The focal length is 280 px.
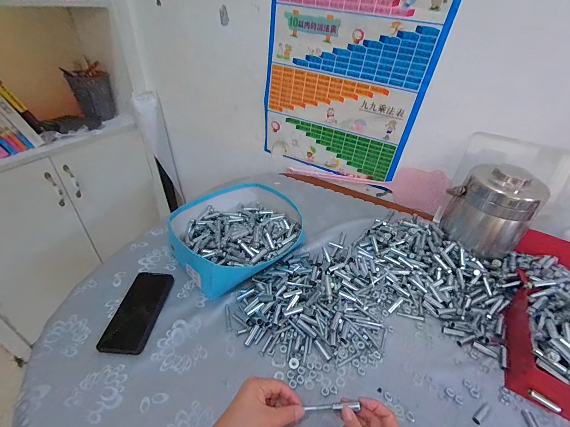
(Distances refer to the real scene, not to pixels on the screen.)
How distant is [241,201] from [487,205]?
59.2cm

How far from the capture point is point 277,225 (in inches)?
26.16

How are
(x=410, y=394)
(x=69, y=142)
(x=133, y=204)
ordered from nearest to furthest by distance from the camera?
(x=410, y=394) → (x=69, y=142) → (x=133, y=204)

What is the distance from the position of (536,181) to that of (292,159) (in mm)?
670

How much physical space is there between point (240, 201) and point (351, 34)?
0.525m

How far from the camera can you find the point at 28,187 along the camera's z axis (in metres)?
0.931

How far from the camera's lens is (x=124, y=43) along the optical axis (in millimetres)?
1067

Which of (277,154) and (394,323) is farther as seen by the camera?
(277,154)

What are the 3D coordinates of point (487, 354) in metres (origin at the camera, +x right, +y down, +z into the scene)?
(0.369, 0.257, 0.501)

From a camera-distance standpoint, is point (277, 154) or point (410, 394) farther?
point (277, 154)

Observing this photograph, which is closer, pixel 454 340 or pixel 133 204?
pixel 454 340

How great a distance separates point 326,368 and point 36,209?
1124mm

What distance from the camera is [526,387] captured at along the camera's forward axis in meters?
0.437

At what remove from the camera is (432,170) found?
79.0 cm

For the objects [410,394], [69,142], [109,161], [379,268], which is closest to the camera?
[410,394]

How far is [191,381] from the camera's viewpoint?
1.463 feet

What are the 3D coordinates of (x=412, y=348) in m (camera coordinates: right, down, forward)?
(0.237, 0.251, 0.510)

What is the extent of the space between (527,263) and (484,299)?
0.138m

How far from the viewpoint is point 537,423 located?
42.6 centimetres

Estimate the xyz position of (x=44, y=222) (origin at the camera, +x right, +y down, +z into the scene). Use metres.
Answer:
(-0.903, 0.032, 1.031)

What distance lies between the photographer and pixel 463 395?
1.476 feet

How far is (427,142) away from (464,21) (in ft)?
0.909

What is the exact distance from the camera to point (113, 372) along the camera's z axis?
448mm
